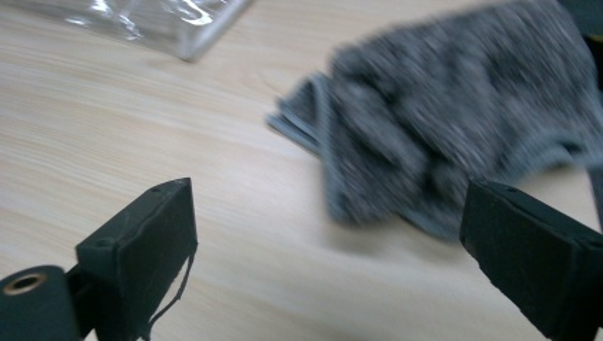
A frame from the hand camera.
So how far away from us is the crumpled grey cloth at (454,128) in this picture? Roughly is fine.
14 centimetres
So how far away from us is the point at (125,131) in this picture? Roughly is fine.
20 centimetres
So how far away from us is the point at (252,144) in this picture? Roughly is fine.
19 centimetres
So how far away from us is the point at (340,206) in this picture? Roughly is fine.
14 centimetres
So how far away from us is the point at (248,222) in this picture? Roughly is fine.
16 centimetres
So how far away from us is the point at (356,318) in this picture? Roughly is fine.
14 centimetres
